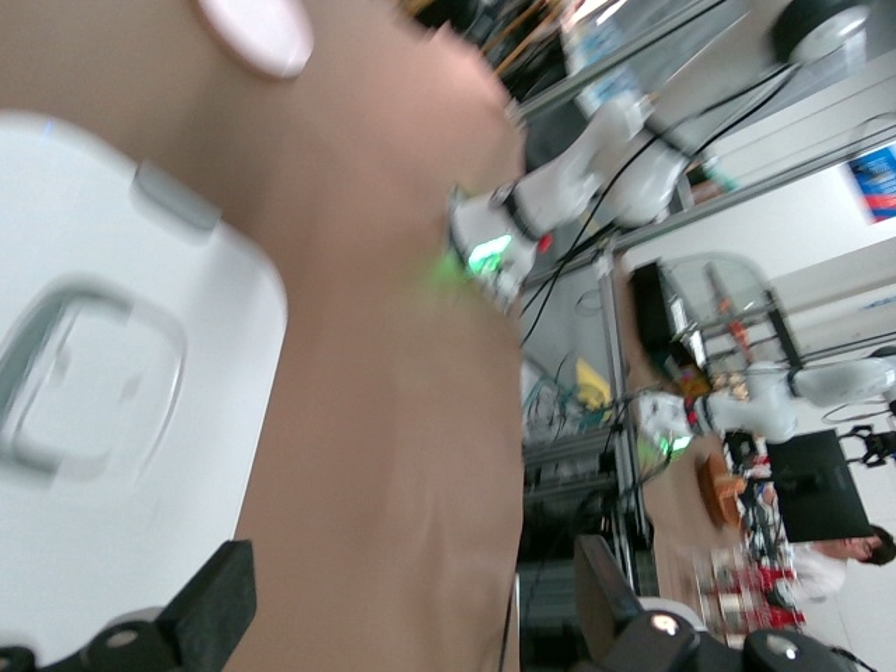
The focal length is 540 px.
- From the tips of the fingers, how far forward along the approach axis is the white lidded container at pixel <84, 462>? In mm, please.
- 151 mm
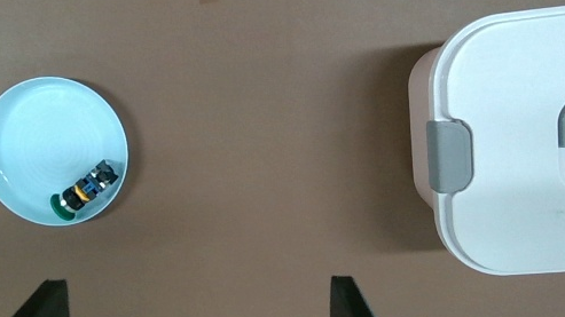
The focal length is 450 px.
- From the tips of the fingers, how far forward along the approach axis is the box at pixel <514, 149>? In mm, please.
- 224 mm
